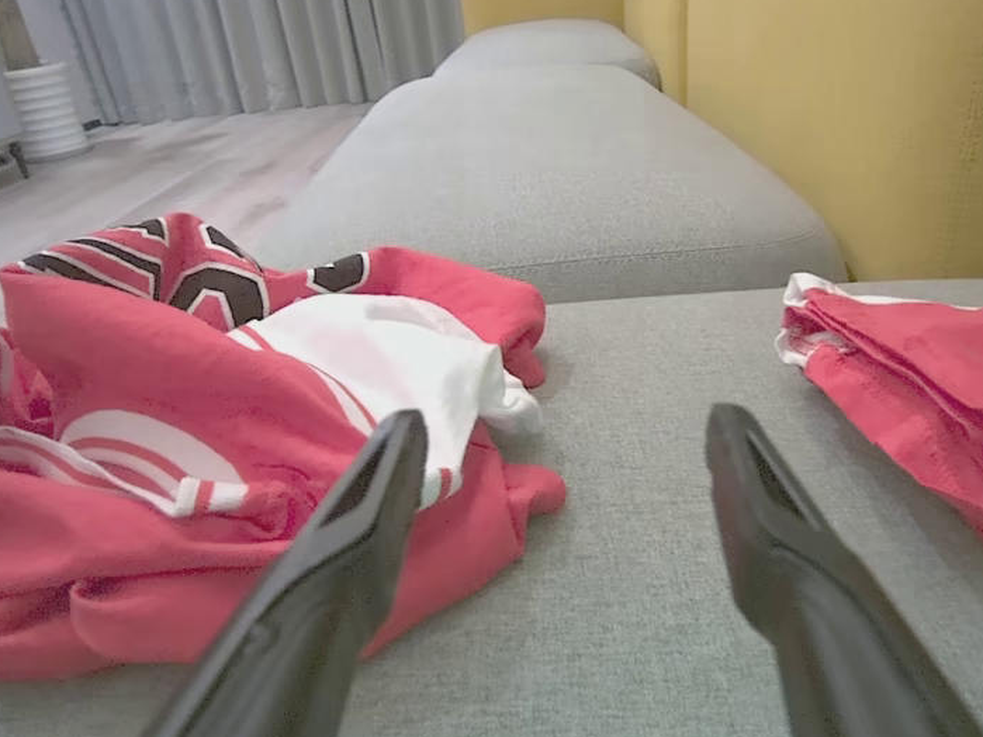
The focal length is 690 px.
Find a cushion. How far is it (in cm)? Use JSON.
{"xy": [537, 172], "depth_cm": 70.0}
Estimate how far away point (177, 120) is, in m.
3.494
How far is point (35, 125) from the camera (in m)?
2.740
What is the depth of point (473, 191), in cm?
66.8
